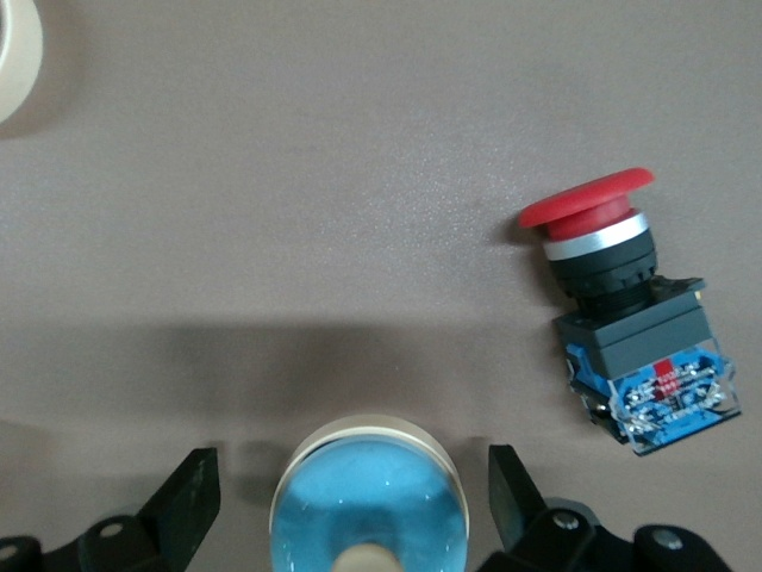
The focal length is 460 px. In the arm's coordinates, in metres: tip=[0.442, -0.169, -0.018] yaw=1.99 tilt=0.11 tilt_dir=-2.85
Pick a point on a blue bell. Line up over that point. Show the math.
Blue bell: at (369, 513)
Going straight down, the gripper lands at: (353, 455)
Offset right in the picture ≈ 0.005 m
Offset up in the picture ≈ -0.002 m
Picture right, in the arm's axes = (cos(yaw), sin(yaw)) = (cos(1.99), sin(1.99)) = (-0.407, 0.913)
Picture up, in the arm's axes = (-sin(yaw), cos(yaw)) = (-0.913, -0.407)
Move = offset right × picture right + offset up × picture up = 0.005 × (-0.407, 0.913) + (-0.002) × (-0.913, -0.407) = (0.000, 0.005) m
Target = tip + move = (0.442, -0.169) + (0.000, 0.005) = (0.442, -0.164) m
Distance to move = √(0.000² + 0.005²) = 0.005 m
Lined up to begin with (within 0.02 m)? 0.005 < 0.02, so yes
